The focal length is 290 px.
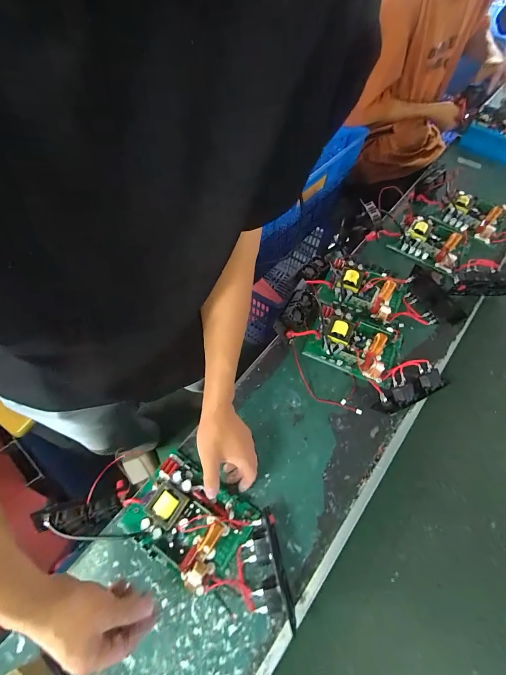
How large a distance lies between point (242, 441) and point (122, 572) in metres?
0.254

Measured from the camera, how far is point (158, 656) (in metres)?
0.382

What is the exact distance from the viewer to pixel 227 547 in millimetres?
436

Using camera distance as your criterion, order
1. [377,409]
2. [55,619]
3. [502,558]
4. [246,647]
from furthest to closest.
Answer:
[502,558]
[377,409]
[246,647]
[55,619]

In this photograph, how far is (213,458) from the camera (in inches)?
16.17

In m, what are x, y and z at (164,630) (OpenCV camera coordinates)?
(-0.118, 0.391, 0.393)

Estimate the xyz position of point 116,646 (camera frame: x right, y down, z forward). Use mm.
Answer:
(-149, 339, 324)

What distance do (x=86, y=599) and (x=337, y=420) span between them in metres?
0.415

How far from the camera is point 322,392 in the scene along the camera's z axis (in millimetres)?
551

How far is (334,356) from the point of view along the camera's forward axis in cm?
57.5

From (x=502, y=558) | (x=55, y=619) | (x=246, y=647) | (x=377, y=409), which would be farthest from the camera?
(x=502, y=558)

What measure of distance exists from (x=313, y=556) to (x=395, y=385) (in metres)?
0.296

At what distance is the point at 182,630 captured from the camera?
1.292ft

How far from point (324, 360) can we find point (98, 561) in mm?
479

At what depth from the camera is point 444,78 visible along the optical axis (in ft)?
3.098

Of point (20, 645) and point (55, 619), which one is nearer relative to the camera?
point (55, 619)

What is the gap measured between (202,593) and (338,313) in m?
0.511

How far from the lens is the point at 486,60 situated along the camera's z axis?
90.6 cm

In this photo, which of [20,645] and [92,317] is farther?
[20,645]

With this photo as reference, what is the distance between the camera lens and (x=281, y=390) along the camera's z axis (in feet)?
1.814

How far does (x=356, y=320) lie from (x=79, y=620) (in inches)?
23.39

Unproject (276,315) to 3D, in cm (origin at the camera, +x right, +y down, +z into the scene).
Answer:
(4.5, -4.3, 57.6)

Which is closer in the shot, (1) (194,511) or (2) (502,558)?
(1) (194,511)
